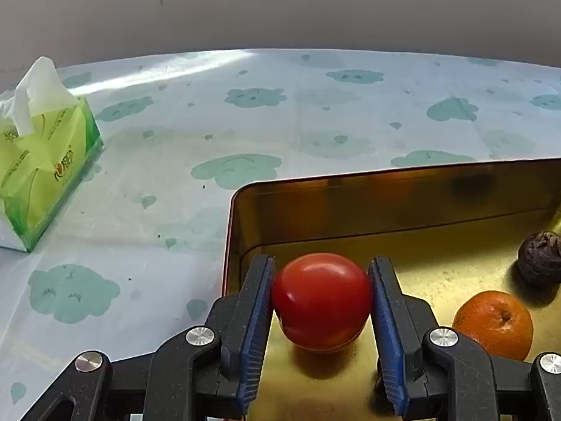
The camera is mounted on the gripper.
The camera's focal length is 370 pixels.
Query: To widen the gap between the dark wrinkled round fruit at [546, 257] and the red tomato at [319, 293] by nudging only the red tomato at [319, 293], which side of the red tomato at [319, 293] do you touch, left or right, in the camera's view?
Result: right
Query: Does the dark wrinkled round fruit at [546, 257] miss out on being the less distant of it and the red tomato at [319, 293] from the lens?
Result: yes
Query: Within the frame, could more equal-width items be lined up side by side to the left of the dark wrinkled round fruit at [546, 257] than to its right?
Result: yes
